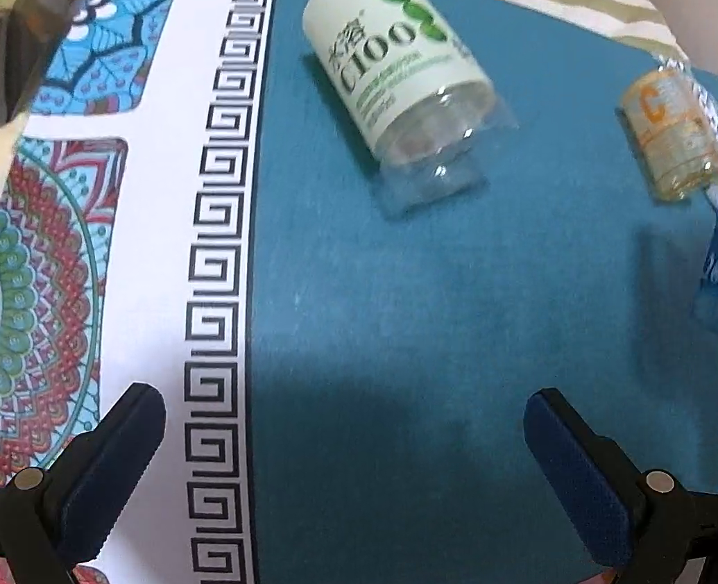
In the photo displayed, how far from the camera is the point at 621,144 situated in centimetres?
24.7

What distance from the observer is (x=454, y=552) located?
0.534 feet

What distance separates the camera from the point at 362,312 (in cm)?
18.1

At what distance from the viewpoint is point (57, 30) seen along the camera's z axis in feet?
1.253

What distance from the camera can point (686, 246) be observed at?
0.241 metres

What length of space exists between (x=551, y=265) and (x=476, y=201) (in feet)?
0.172

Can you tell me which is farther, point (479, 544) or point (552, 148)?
point (552, 148)

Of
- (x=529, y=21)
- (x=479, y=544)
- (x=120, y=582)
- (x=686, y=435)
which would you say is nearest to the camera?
(x=120, y=582)

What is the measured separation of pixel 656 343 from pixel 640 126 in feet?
0.476

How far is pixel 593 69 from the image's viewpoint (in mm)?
265

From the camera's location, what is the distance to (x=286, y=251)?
180 mm

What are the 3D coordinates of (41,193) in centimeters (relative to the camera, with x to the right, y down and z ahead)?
(-14.9, -4.4, 15.7)

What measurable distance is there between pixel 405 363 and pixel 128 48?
0.222 metres

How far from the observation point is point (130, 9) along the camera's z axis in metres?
0.190

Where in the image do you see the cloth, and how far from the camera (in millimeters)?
[420, 271], 191 millimeters

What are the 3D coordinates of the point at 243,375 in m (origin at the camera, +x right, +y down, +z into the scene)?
(-0.046, 0.033, 0.164)

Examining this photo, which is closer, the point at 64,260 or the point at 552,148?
the point at 64,260

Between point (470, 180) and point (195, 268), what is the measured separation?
0.139m
